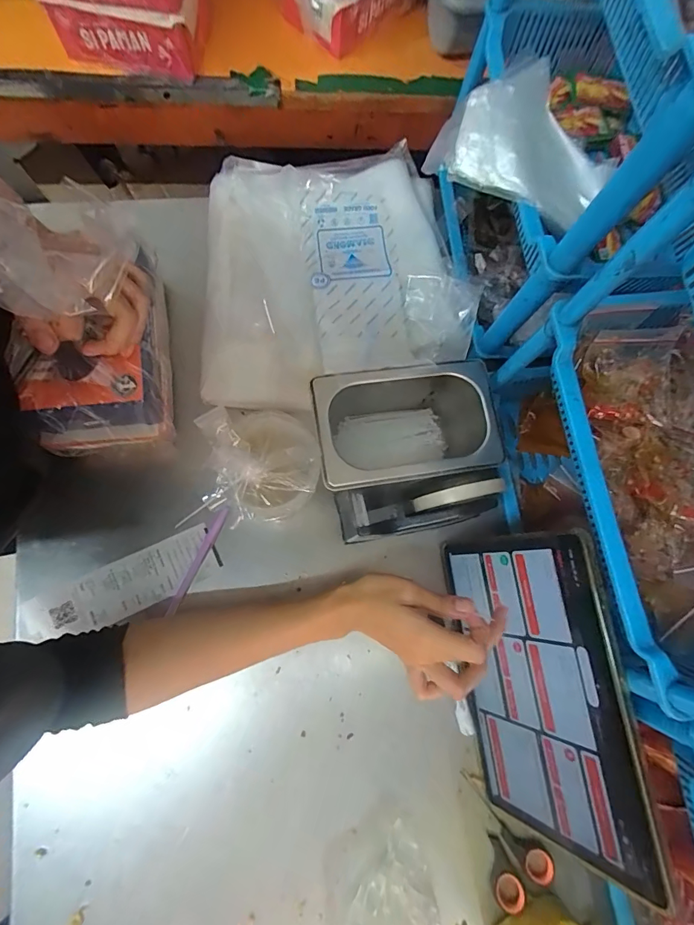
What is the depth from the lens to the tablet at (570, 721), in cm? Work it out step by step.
Edge pixels: (567, 533), (655, 909)
True size across the line of sight ≈ 33.9 cm
Size in the image = √((655 − 567)² + (909 − 533)²) = 386 px
Focal length ≈ 420 px
Distance = focal length × true size ÷ size in the image = 420 × 33.9 ÷ 386 = 36.9 cm
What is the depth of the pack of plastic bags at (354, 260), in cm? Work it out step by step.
Edge pixels: (206, 299), (475, 299)
True size across the line of sight ≈ 31.2 cm
Size in the image = 475 − 206 = 269 px
Distance = focal length × true size ÷ size in the image = 420 × 31.2 ÷ 269 = 48.7 cm
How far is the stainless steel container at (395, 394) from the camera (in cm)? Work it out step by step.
Edge pixels: (318, 435), (494, 410)
True size across the line of sight ≈ 18.6 cm
Size in the image = √((494 − 318)² + (435 − 410)²) = 178 px
Distance = focal length × true size ÷ size in the image = 420 × 18.6 ÷ 178 = 43.9 cm
